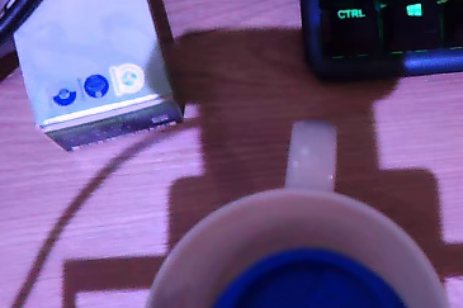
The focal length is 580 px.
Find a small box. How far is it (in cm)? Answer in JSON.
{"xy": [98, 74], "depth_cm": 20.8}
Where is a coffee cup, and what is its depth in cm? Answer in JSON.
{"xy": [179, 278], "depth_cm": 15.5}
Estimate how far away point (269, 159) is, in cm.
23.6
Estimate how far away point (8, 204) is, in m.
0.231
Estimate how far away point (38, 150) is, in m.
0.235
